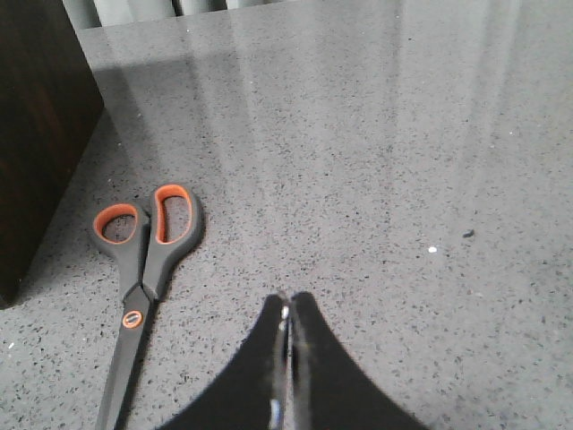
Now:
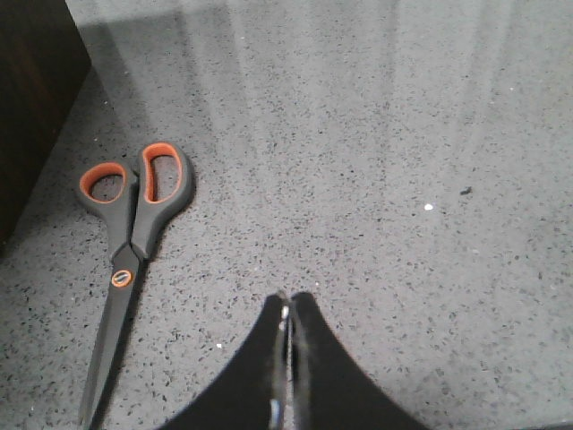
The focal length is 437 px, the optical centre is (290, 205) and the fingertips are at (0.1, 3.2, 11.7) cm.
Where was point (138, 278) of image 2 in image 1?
[148, 319]
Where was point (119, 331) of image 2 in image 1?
[129, 372]
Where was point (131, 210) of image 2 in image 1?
[142, 251]
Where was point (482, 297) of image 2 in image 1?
[486, 341]
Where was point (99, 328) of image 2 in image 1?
[110, 369]
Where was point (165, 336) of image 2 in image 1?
[174, 378]
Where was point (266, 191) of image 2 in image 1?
[273, 232]
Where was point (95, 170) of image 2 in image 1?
[108, 211]
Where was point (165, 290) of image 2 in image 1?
[174, 331]
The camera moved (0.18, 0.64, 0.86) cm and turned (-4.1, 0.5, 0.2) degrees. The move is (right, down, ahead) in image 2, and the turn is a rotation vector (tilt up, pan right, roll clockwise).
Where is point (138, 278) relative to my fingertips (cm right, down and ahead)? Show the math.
Match in image 1: (148, 319)
Lens distortion: small
With the camera's turn undone = (148, 319) rotated by (4.1, -0.5, -0.2) degrees = (146, 287)
Parallax in y = 287 - 278 = 9 px, too small to triangulate
Estimated depth ≈ 24.7 cm
Right of the camera = (x - centre x) · depth / focal length = (138 - 290) · 24.7 / 437 = -8.6 cm
Down from the camera = (y - centre y) · depth / focal length = (278 - 205) · 24.7 / 437 = 4.1 cm
Offset = (right, down, depth) - fingertips = (-8.6, 4.1, 24.7) - (0.1, 3.2, 11.7) = (-8.7, 0.9, 13.0) cm
Between the fingers? no
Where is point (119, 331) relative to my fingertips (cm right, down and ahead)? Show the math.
Match in image 1: (129, 372)
Lens distortion: small
With the camera's turn undone = (129, 372) rotated by (4.1, -0.5, -0.2) degrees = (129, 338)
Parallax in x = 129 - 119 = 10 px
Pixels from centre = 129 - 290 = -161 px
Depth = (focal length · move right - pixels from centre · move ahead) / parallax = (437 · 0.18 - (-161) · 0.86) / 10 = (78.66 - (-138.46)) / 10 = 217.12 / 10 = 21.7 cm
Right of the camera = (x - centre x) · depth / focal length = (119 - 290) · 21.7 / 437 = -8.5 cm
Down from the camera = (y - centre y) · depth / focal length = (331 - 205) · 21.7 / 437 = 6.3 cm
Offset = (right, down, depth) - fingertips = (-8.5, 6.3, 21.7) - (0.1, 3.2, 11.7) = (-8.6, 3.1, 10.0) cm
Between the fingers? no
